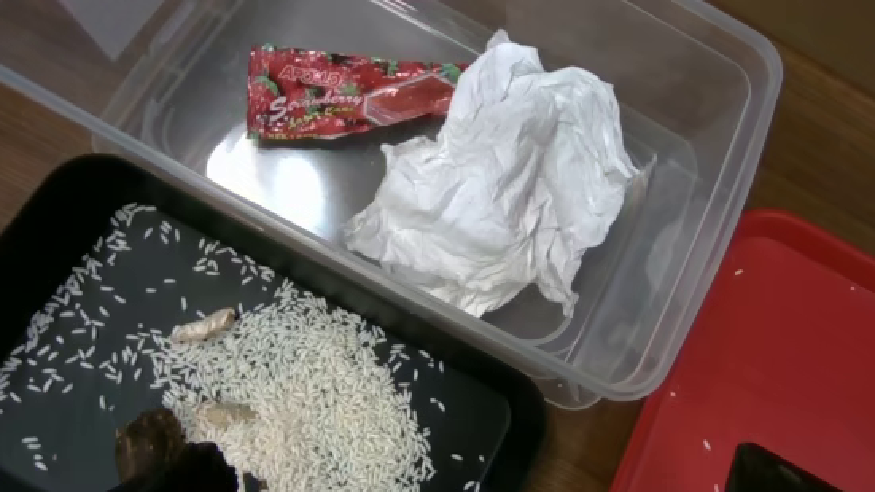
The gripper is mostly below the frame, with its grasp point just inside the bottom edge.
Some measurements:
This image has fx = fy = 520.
Which side would I find the red tray at <832, 368> on relative to my fingers, left or right? Answer: Confirmed: right.
Which side would I find the red wrapper on relative to my fingers, left or right? Answer: Confirmed: left.
How far forward must the end effector still travel before its fingertips come level with the red wrapper? I need it in centimeters. Answer: Looks like 24.9 cm.
Forward gap along the approach axis between gripper tips and the red tray at <832, 368>? I need it in centimeters. Answer: 19.5 cm along the approach axis.
Measure the sideways offset of the tissue from the jaws. I need it in centimeters. Answer: Roughly 0.5 cm right for the tissue.
What's the spacing between the jaw tips and the black tray at <489, 429>? I need it in centimeters. Answer: About 19.6 cm from the black tray at <489, 429>.
